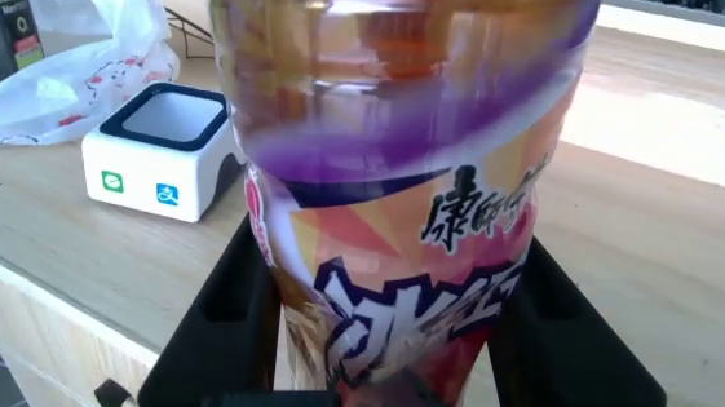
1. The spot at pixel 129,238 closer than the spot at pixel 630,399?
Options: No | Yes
No
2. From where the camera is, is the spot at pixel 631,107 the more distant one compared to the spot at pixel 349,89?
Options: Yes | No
Yes
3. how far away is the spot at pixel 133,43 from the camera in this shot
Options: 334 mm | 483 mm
483 mm
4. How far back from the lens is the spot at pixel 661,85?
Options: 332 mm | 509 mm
509 mm
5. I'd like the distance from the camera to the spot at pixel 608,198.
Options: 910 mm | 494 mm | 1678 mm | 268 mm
494 mm
